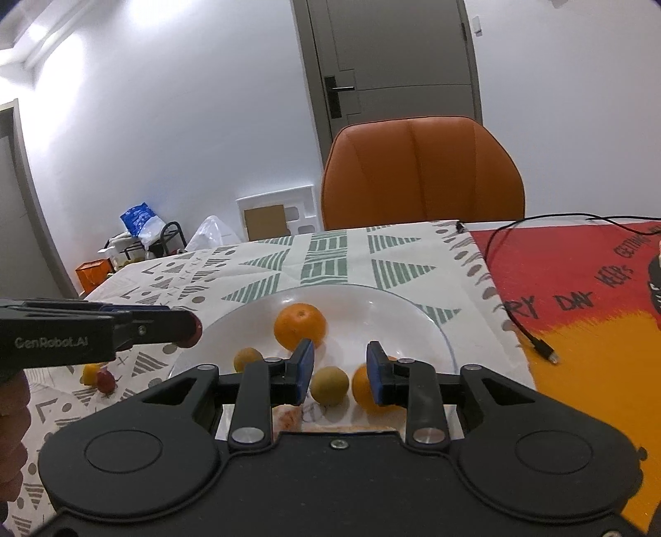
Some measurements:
What depth does the camera see the spot at pixel (243, 174) at? Answer in feet. Return JSON. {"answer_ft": 5.4}
In terms of distance from the camera, does the spot at pixel (565, 326) exceed the spot at pixel (258, 221)? Return JSON. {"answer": false}
Which is closer to the camera if you compare the spot at pixel (135, 159) and the spot at pixel (478, 405)? Return JSON. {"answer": "spot at pixel (478, 405)"}
camera to the spot at pixel (534, 190) distance pls
Answer in feet. Return JSON. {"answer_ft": 3.3}
Depth of the spot at pixel (227, 223) from the viewer? Answer in feet. Return JSON. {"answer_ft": 5.9}
Distance, the spot at pixel (534, 190) to the spot at pixel (227, 223)? Answer in feet. Return JSON. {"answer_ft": 5.4}
